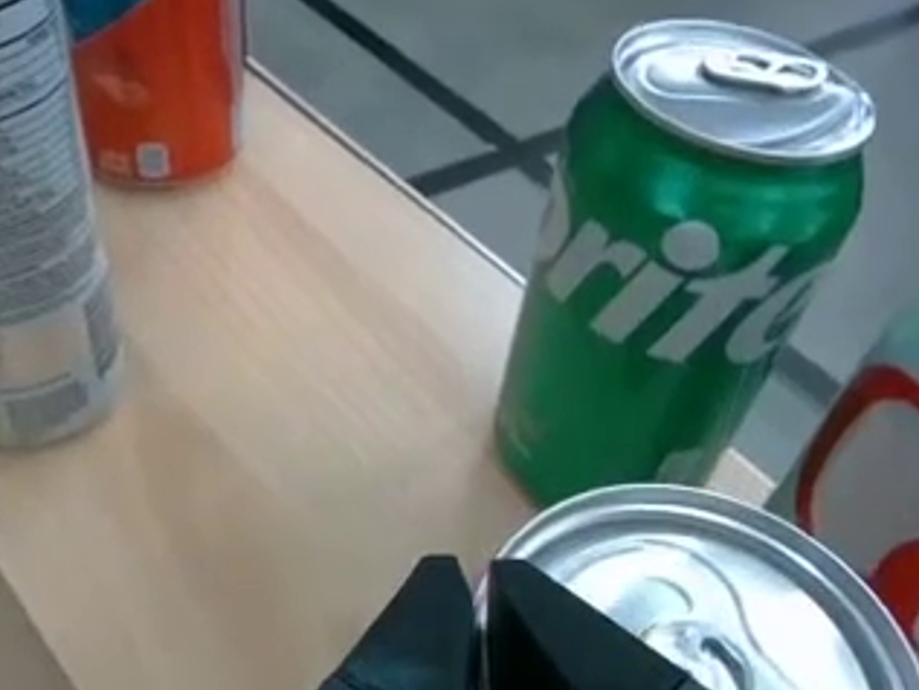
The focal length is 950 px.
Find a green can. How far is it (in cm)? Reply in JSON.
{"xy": [705, 207], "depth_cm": 18.6}
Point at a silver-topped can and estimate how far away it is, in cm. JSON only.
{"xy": [711, 581], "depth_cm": 12.4}
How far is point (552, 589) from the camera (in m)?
0.09
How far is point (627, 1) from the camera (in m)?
2.46
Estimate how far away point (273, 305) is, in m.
0.32
